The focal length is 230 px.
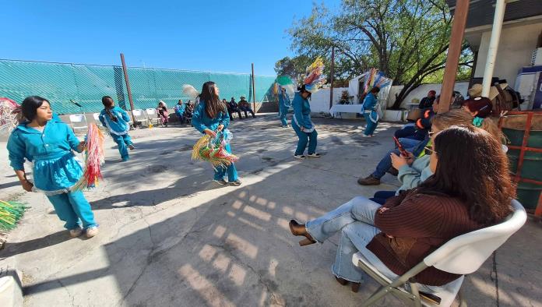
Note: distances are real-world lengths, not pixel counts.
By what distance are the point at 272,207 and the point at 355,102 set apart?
1118 cm

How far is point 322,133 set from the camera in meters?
8.29

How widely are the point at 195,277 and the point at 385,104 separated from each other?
12.5 meters

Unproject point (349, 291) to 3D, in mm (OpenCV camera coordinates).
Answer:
(598, 1050, 1748)

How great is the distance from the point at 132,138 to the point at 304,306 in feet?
30.2

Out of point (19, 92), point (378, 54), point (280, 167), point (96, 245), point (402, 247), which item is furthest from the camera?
point (378, 54)

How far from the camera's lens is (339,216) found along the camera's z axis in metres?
1.74

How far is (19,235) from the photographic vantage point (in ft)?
8.68

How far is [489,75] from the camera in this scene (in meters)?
3.54

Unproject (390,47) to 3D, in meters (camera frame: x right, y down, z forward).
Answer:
(6.50, -5.73, 12.43)

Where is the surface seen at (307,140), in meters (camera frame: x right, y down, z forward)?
(0.83, -0.29, 5.14)

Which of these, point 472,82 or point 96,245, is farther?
point 472,82

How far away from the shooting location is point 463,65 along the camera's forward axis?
12617 mm

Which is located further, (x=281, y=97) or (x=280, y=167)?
(x=281, y=97)

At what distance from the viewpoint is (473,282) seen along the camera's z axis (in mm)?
1768

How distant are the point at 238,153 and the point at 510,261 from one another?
5.01m

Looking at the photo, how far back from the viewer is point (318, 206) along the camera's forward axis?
9.67 feet

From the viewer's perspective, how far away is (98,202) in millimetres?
3385

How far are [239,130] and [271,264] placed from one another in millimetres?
8166

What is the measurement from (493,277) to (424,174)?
0.97 metres

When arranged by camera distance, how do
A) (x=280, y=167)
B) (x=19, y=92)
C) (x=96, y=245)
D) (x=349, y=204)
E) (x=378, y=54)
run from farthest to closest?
(x=378, y=54), (x=19, y=92), (x=280, y=167), (x=96, y=245), (x=349, y=204)

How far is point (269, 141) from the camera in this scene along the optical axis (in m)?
7.22

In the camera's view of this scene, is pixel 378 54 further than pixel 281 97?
Yes
